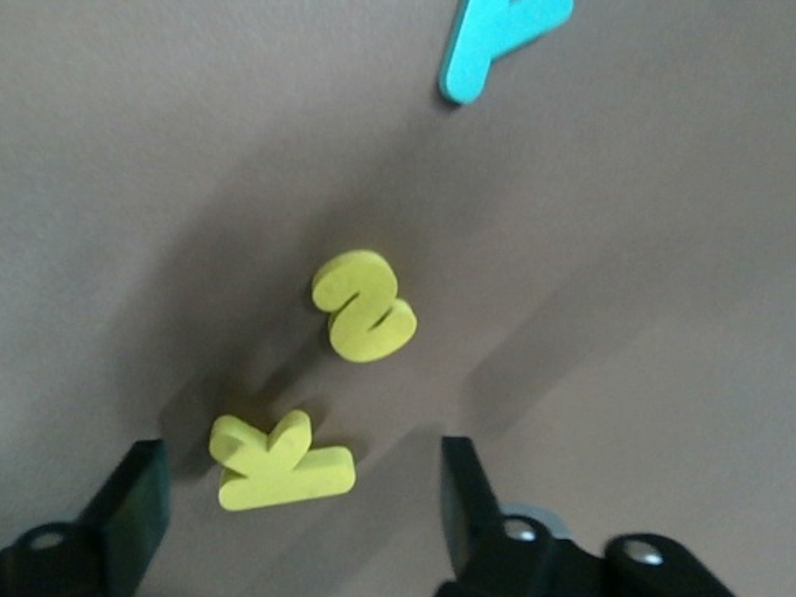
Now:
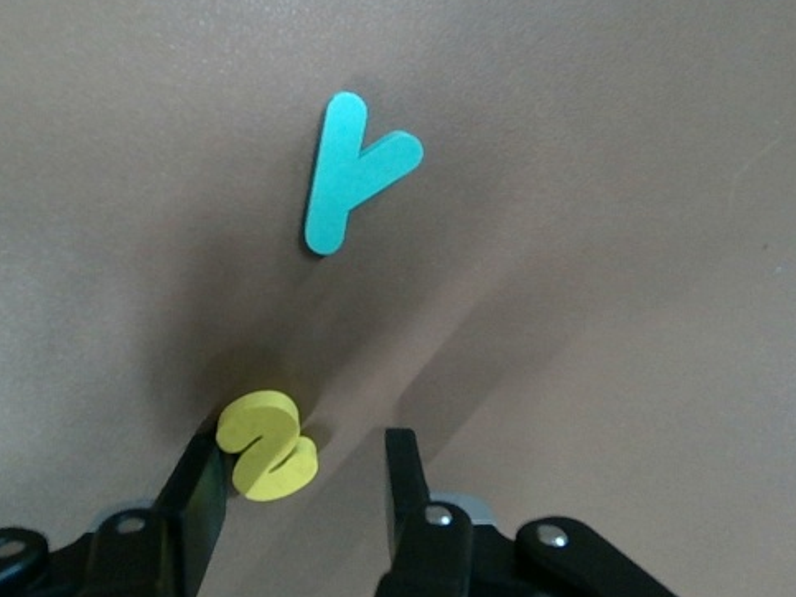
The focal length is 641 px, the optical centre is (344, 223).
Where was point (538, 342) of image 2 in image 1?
[652, 229]
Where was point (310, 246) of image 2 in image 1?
[448, 91]
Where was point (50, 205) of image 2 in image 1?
[188, 20]
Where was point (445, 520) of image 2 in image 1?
on the gripper
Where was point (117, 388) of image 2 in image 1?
[230, 227]
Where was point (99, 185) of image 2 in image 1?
[240, 5]
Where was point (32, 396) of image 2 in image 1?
[142, 225]
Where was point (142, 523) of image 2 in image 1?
on the gripper
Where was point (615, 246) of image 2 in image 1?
[741, 137]
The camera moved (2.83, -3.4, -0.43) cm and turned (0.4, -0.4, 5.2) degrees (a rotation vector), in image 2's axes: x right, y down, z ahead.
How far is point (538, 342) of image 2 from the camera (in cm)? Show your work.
Match in image 1: (652, 229)
Lens distortion: small
Without the rotation = (652, 229) rotated by (-0.4, 0.4, -5.2) degrees = (657, 205)
Shift in y = 205 − 342 = -137 px
Pixels from centre = 205 − 223 = -18 px
Depth = (focal length × move down − pixels from centre × move ahead) ÷ shift = (641 × (-3.4) − (-18) × (-0.43)) ÷ (-137) = (-2179.4 − 7.74) ÷ (-137) = -2187.14 ÷ (-137) = 16.0 cm
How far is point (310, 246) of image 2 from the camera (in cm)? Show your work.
Match in image 1: (448, 91)
Lens distortion: small
Without the rotation = (448, 91) rotated by (-0.4, 0.4, -5.2) degrees = (440, 86)
Shift in y = 86 − 246 = -160 px
Pixels from centre = 86 − 223 = -137 px
Depth = (focal length × move down − pixels from centre × move ahead) ÷ shift = (641 × (-3.4) − (-137) × (-0.43)) ÷ (-160) = (-2179.4 − 58.91) ÷ (-160) = -2238.31 ÷ (-160) = 14.0 cm
